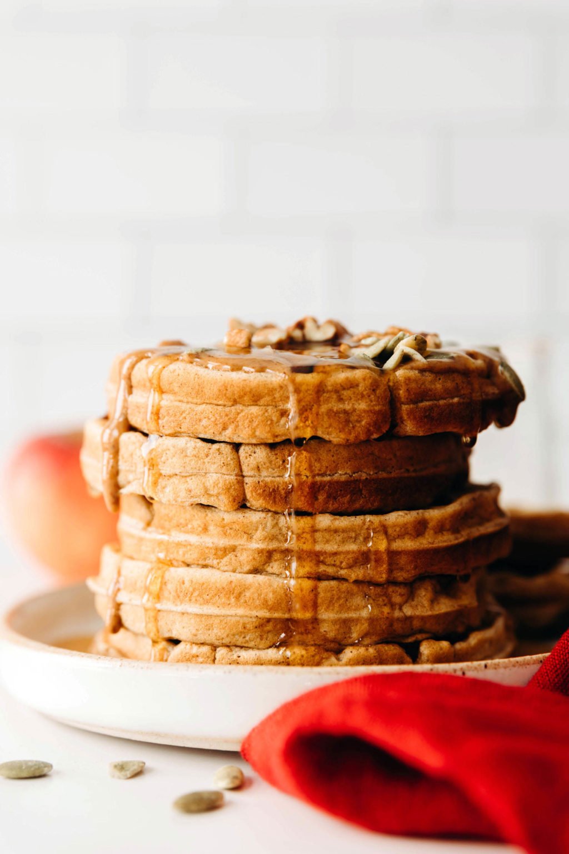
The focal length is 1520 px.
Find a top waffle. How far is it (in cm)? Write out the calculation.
Pixel: (308, 390)
Edge pixels: (110, 396), (516, 379)
Size in pixels = √((516 − 110)² + (396 − 379)²) = 406 px
Physical size ≈ 10.6 cm
Distance = focal length × physical size / size in pixels = 1520 × 10.6 / 406 = 39.7 cm
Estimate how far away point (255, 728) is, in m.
0.365
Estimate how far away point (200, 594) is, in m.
0.396
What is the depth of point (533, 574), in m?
0.498
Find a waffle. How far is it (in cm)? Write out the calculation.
Pixel: (299, 499)
Edge pixels: (108, 506), (497, 488)
Size in pixels = √((497 − 108)² + (506 − 488)²) = 389 px
Physical size ≈ 10.2 cm
Distance = focal length × physical size / size in pixels = 1520 × 10.2 / 389 = 39.9 cm
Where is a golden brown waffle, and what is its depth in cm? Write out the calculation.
Pixel: (317, 656)
Edge pixels: (92, 650), (512, 646)
Size in pixels = √((512 − 92)² + (650 − 646)²) = 420 px
Physical size ≈ 11.0 cm
Distance = focal length × physical size / size in pixels = 1520 × 11.0 / 420 = 39.8 cm
